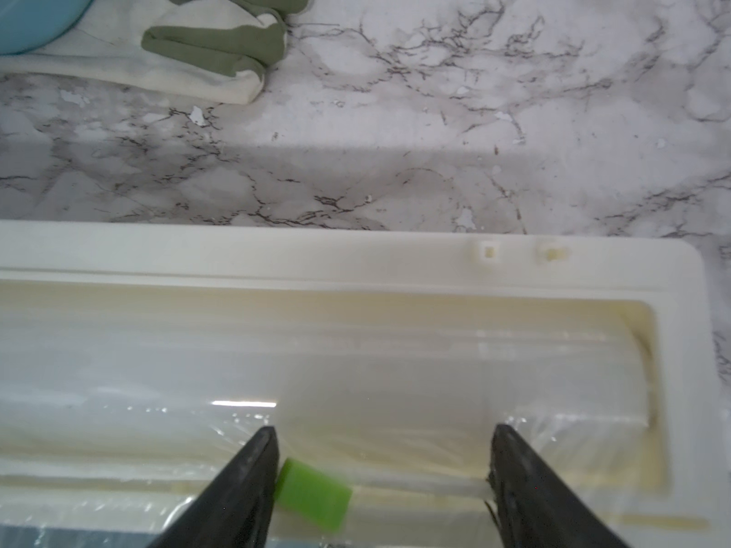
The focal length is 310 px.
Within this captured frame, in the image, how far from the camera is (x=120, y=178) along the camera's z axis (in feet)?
0.641

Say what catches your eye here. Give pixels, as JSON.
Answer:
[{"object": "plastic wrap", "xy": [244, 404]}, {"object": "box", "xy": [316, 256]}]

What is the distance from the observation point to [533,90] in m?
0.188

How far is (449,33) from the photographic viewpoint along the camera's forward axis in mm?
197

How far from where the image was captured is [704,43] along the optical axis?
186 mm

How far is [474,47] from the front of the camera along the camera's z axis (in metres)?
0.195

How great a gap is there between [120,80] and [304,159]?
0.120 m

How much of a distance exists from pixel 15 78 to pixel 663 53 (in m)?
0.419

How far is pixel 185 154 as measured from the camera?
0.640ft

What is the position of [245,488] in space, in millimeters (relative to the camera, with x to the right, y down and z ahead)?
(-30, 50, 78)

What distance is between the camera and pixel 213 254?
0.353 ft

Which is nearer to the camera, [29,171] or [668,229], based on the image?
[668,229]

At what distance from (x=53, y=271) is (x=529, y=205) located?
217 mm

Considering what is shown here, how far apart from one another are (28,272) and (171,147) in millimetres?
117

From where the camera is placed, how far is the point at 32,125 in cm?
20.4

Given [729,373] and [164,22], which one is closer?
[729,373]

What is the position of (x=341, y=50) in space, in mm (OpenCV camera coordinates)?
(-15, -136, 199)
